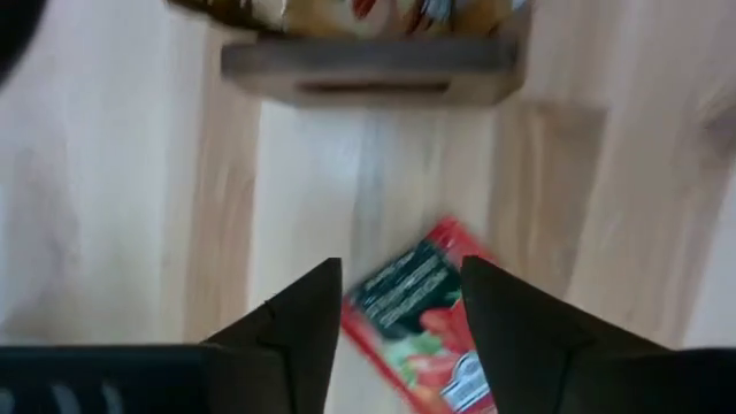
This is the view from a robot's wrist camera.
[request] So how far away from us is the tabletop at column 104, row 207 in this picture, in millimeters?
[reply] 172
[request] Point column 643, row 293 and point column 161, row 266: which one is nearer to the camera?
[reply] point column 643, row 293
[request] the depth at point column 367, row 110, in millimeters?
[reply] 145
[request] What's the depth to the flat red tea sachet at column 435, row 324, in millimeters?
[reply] 147
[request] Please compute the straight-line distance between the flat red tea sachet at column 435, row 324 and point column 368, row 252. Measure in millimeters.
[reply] 39
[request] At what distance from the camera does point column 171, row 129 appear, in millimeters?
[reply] 161
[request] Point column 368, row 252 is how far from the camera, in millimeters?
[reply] 154
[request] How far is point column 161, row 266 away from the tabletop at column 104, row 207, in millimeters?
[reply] 39
